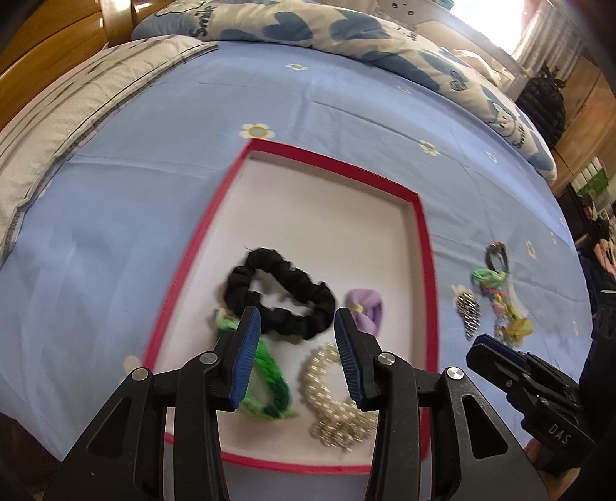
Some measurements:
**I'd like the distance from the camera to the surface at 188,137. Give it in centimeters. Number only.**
25.6

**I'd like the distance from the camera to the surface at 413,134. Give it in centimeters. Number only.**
38.0

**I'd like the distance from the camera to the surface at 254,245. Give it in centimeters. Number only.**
20.5

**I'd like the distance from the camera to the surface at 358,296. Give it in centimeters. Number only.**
19.3

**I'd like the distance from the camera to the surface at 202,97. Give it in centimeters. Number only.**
30.8

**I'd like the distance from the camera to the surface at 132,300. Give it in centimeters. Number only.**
15.5

